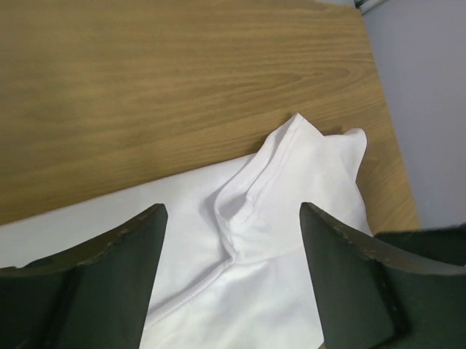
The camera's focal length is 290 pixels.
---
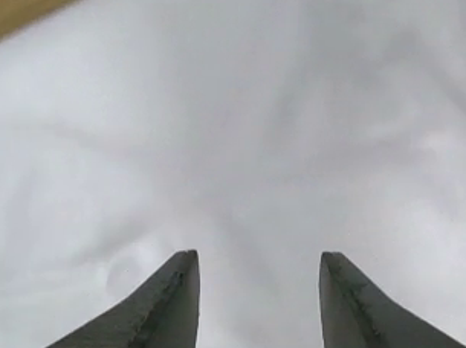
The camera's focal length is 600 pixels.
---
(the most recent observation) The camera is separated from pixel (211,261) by 31 centimetres.
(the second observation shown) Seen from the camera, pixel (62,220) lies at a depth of 35 centimetres.
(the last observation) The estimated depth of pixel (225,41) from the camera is 29 centimetres.
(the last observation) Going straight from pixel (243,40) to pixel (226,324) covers 15 centimetres.
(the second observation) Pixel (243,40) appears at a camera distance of 28 centimetres.
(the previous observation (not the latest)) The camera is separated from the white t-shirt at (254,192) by 25 centimetres.
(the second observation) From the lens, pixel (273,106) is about 28 centimetres away.
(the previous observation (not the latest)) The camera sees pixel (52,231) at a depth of 16 centimetres.
